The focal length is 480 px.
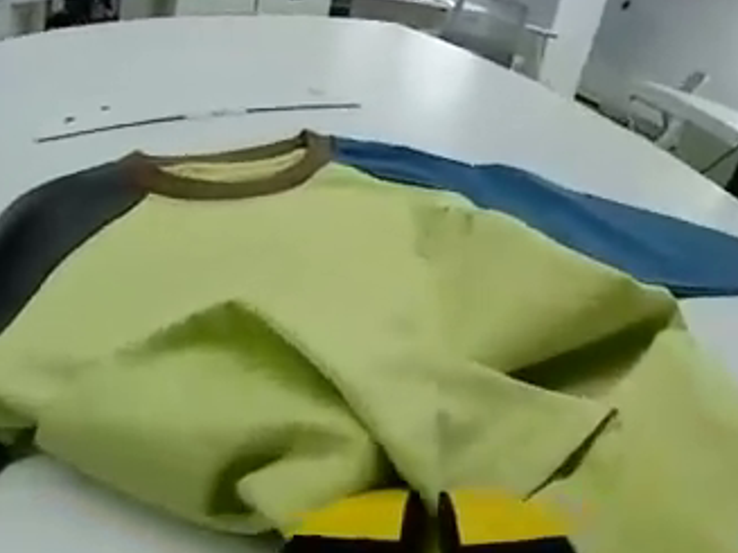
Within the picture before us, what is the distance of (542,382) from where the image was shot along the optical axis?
0.17 meters

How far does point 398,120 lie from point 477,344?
0.987 ft

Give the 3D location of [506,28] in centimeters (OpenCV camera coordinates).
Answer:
(77.3, -147.6, 246.0)

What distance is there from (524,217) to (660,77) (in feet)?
16.50

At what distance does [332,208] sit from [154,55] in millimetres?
419

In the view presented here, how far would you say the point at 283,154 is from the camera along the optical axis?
30.3 centimetres

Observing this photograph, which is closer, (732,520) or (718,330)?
(732,520)

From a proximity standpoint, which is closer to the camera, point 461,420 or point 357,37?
point 461,420

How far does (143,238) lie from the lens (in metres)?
0.21

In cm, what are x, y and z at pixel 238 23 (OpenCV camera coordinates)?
(-23.5, -43.3, 72.0)

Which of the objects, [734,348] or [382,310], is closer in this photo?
[382,310]

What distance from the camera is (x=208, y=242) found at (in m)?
0.21

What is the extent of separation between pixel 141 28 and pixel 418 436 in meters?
0.80

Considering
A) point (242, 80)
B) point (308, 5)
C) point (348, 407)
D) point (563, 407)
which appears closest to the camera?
point (348, 407)

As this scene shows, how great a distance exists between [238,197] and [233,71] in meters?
0.29

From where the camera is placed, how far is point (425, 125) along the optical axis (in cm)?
41.8

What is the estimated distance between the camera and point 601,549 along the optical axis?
117 mm

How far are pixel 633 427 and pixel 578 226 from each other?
0.17 m

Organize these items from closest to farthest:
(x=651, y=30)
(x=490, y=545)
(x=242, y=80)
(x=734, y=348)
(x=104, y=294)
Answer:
(x=490, y=545) < (x=104, y=294) < (x=734, y=348) < (x=242, y=80) < (x=651, y=30)

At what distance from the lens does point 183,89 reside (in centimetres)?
40.4

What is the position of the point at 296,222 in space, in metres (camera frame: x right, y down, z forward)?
(-0.037, -0.027, 0.239)

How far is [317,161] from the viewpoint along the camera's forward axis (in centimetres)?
30.1

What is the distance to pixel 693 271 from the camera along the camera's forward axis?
285mm
